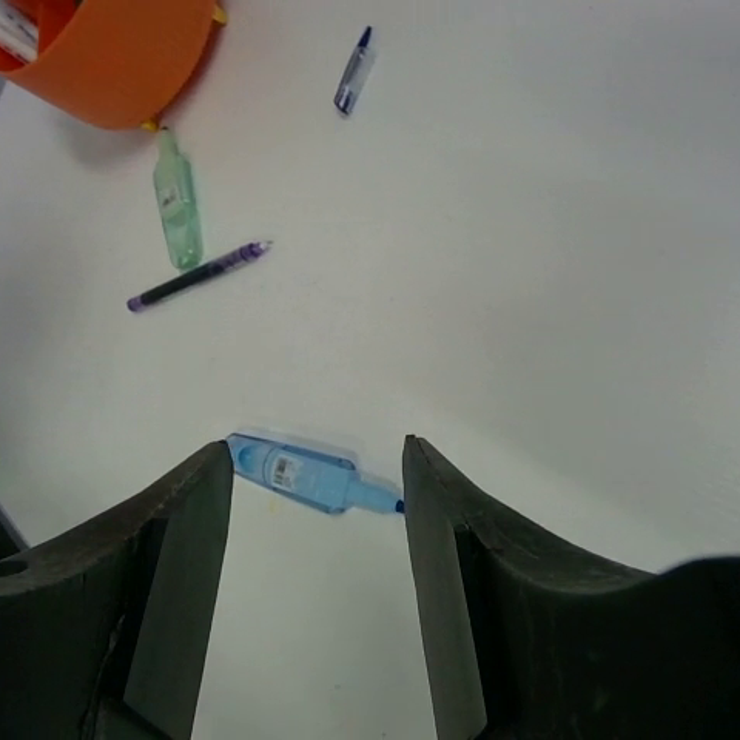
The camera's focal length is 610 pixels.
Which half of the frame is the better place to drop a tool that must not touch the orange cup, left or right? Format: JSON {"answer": "right"}
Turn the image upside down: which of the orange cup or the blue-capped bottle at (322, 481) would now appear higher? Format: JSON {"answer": "the blue-capped bottle"}
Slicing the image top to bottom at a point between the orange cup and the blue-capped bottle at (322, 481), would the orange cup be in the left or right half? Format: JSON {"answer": "left"}
